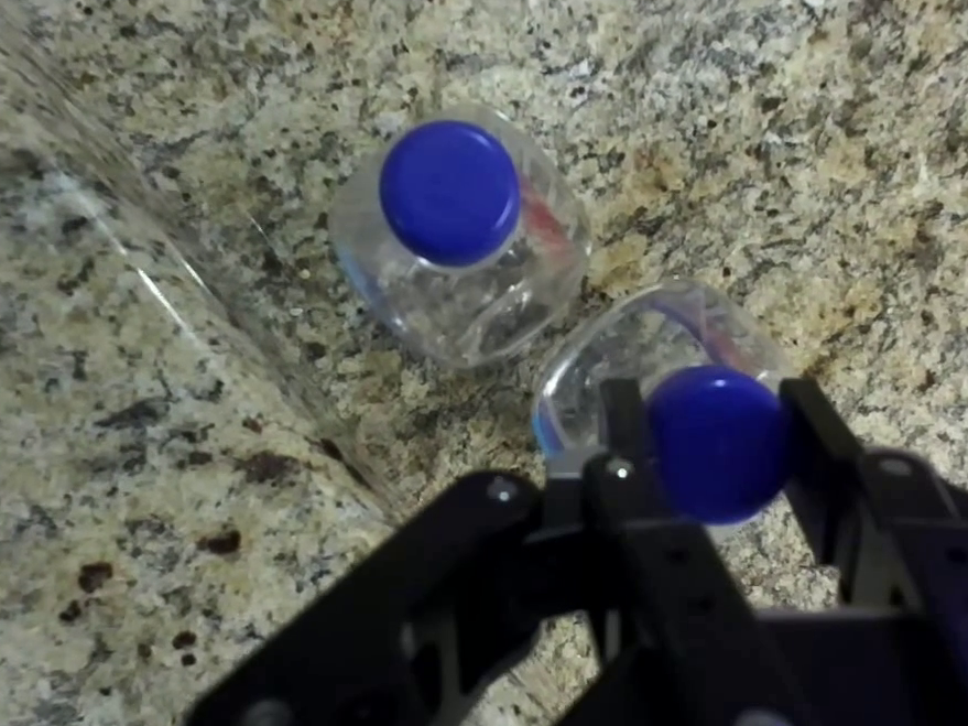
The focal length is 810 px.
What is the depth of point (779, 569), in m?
0.36
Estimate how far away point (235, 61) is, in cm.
34.4
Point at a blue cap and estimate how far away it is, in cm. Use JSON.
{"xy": [449, 188], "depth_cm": 16.9}
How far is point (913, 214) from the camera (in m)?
0.37
